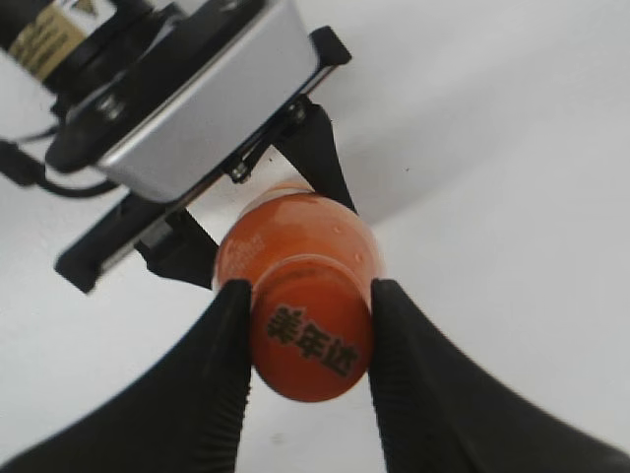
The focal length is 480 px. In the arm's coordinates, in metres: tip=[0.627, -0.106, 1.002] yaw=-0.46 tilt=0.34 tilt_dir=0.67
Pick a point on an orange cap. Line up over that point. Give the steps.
Orange cap: pixel (310, 341)
Spot straight below the gripper: (312, 320)
Offset right in the image ≈ -0.003 m
Offset up in the image ≈ 0.000 m
Image right, in the arm's axes = (cos(yaw), sin(yaw)) = (cos(-0.46), sin(-0.46)) = (0.896, -0.444)
Image up, in the arm's axes = (-sin(yaw), cos(yaw)) = (0.444, 0.896)
Move = offset right × image right + offset up × image up = -0.003 × (0.896, -0.444) + 0.000 × (0.444, 0.896) = (-0.003, 0.001) m
Target = tip + move = (0.627, -0.106) + (-0.003, 0.001) = (0.624, -0.105) m
Distance to move = √((-0.003)² + 0.001²) = 0.003 m
Already lined up (within 0.02 m)? 0.003 < 0.02, so yes
